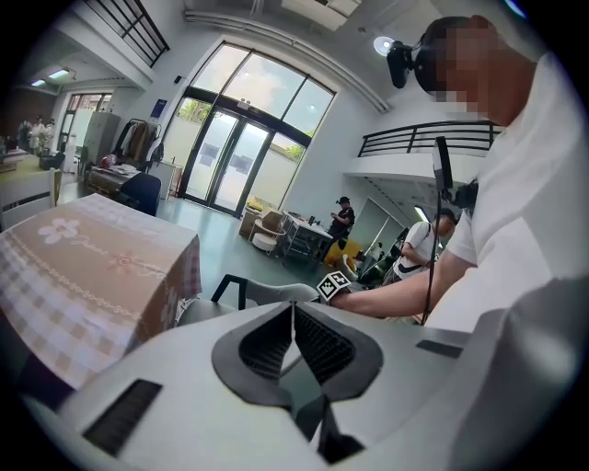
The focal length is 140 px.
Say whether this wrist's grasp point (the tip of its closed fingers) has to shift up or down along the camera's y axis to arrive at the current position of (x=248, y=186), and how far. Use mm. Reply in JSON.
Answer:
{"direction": "up", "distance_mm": 1369}

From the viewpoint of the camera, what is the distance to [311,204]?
3776mm

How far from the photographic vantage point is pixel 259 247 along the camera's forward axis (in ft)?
8.434

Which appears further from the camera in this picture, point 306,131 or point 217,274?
point 306,131

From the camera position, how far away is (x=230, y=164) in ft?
10.293

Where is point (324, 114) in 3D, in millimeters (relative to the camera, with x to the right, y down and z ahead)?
(835, -3401, 3094)

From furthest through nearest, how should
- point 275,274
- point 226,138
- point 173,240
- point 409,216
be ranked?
point 409,216, point 226,138, point 275,274, point 173,240

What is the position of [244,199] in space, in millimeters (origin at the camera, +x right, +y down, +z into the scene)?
(-1336, -992, 3522)

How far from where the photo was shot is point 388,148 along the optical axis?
2554 mm

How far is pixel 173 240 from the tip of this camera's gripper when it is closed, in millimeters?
624

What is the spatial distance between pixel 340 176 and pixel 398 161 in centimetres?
174.3

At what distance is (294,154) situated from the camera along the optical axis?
345.1cm

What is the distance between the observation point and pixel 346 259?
4.298 m

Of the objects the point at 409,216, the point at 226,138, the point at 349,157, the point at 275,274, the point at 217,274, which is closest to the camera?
the point at 217,274

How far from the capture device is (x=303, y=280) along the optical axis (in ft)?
7.476

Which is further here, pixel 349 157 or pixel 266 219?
pixel 349 157

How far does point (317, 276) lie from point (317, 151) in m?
3.109

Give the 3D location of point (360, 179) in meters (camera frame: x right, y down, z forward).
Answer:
(2.010, -1.726, 3.839)

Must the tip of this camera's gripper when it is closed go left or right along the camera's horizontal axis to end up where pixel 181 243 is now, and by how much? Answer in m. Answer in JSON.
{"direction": "left", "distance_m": 0.478}

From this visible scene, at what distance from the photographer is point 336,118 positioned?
305.4cm

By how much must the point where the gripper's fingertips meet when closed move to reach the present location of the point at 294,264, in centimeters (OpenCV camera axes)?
(-1.5, 50.3, 257.7)

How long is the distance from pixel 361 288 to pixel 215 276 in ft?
11.097

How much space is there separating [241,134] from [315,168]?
2.106 meters

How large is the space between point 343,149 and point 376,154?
921 millimetres

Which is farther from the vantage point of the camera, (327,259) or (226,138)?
(327,259)

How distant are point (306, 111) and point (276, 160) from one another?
1.633 m

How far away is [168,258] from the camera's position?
383mm
